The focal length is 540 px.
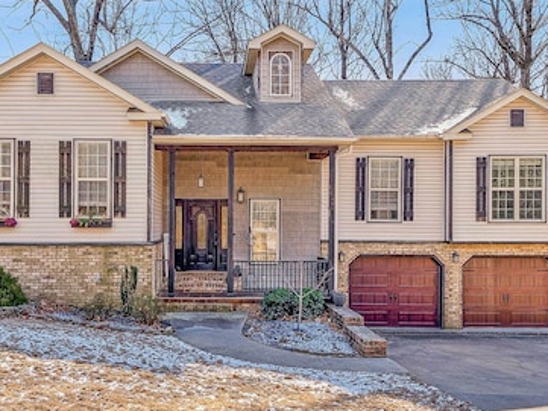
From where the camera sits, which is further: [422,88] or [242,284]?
[422,88]

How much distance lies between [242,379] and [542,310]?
12.2m

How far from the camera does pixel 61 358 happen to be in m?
7.35

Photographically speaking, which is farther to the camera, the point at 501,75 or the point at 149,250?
the point at 501,75

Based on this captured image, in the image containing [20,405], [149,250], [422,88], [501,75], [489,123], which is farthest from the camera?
[501,75]

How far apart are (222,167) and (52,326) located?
26.4 feet

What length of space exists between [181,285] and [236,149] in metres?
4.06

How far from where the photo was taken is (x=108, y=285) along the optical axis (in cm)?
1290

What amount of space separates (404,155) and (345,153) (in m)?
1.72

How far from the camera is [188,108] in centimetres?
1519

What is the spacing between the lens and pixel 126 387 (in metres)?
6.38

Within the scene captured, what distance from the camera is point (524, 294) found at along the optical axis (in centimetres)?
1617

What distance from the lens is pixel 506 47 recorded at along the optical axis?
25.5 meters

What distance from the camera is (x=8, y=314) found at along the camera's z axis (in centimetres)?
1099

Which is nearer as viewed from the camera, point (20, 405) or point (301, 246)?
point (20, 405)

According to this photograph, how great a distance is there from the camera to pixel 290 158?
16877 mm

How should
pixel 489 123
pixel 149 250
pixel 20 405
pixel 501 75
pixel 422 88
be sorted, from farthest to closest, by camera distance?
pixel 501 75 > pixel 422 88 > pixel 489 123 > pixel 149 250 > pixel 20 405

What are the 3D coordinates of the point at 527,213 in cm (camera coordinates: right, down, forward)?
(720, 22, 1559)

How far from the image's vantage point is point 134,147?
13041 millimetres

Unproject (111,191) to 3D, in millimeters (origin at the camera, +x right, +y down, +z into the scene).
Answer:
(-3903, -326, 12960)

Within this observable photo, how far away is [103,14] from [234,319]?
2075 cm

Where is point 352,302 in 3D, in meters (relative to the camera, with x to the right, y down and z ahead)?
(2.31, 2.86, 15.98)

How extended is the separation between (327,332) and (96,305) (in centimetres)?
509
